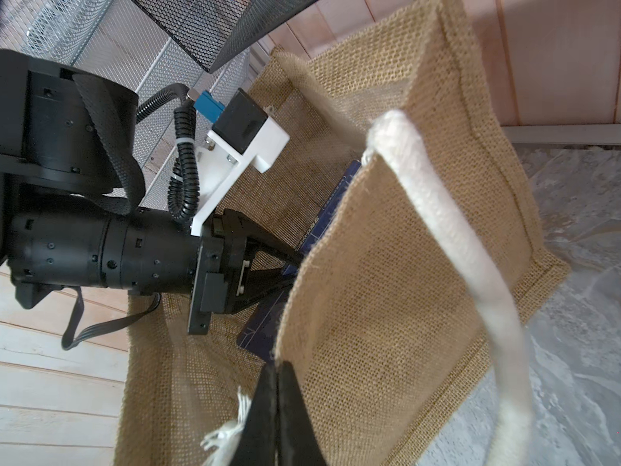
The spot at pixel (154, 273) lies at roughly 14.6 centimetres from the camera.
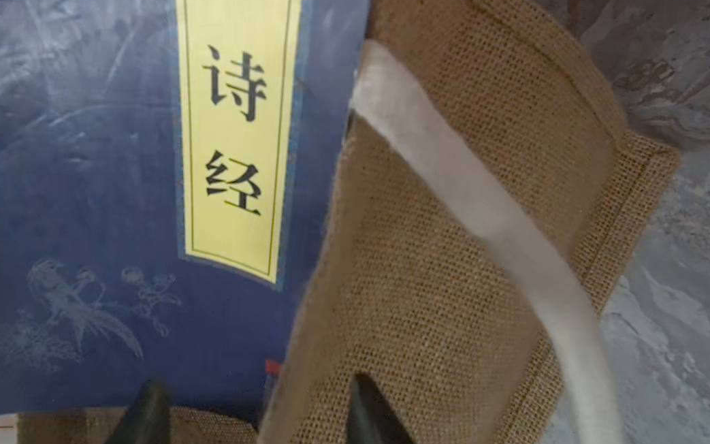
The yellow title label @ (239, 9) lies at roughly 9.2 centimetres from the camera.
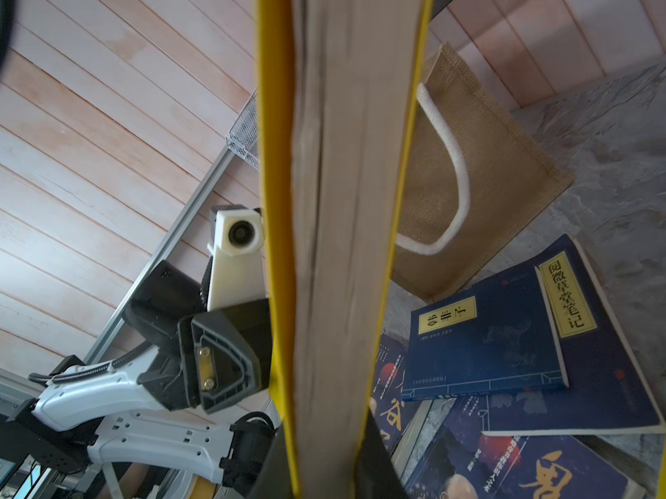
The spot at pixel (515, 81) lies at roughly 53.3 centimetres from the camera.
